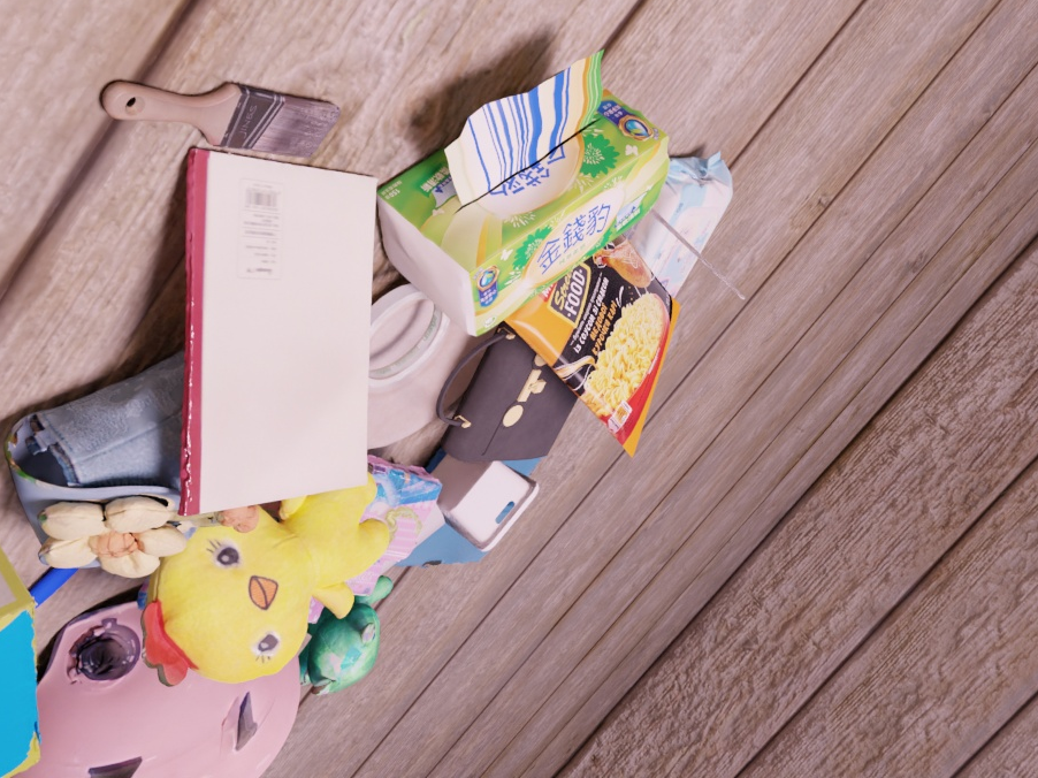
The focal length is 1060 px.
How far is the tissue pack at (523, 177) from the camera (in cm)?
73.0
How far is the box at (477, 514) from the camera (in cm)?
115.2
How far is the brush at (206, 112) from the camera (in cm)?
58.3
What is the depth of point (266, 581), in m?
0.713
